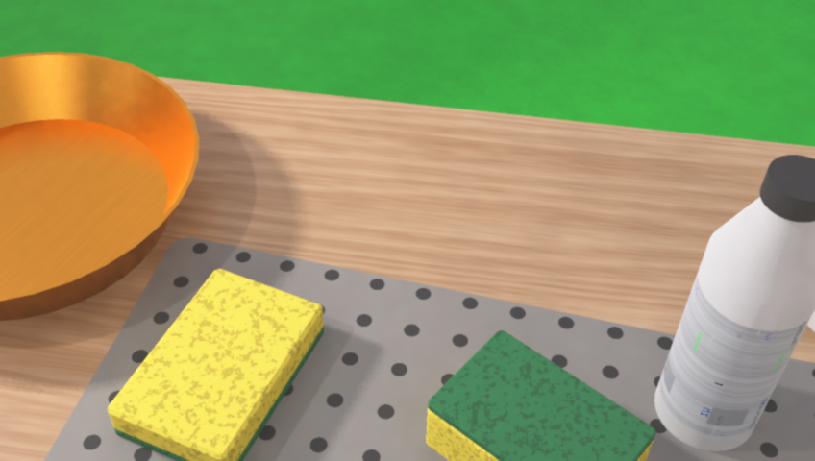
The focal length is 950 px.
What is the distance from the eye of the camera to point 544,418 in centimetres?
49.2

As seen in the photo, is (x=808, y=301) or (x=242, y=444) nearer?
(x=808, y=301)

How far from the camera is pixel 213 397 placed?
517 millimetres

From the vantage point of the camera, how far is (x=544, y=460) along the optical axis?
0.475 m

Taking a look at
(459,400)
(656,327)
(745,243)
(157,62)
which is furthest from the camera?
(157,62)

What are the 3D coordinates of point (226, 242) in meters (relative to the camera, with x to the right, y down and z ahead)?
(-0.120, 0.008, 0.632)

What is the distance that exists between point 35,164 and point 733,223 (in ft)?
1.564

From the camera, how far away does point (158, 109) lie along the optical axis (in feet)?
2.231

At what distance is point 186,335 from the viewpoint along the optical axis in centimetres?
54.6

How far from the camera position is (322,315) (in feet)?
1.858

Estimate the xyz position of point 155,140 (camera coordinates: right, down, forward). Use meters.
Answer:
(-0.181, -0.064, 0.684)

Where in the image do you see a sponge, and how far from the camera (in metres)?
(218, 371), 0.529 metres

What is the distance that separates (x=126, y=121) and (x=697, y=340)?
436 millimetres

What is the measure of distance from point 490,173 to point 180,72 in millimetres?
1456

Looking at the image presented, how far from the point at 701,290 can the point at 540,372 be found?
9.7 cm

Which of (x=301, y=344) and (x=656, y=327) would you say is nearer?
(x=301, y=344)

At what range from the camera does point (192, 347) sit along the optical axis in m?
0.540

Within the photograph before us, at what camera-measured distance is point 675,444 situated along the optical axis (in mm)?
530
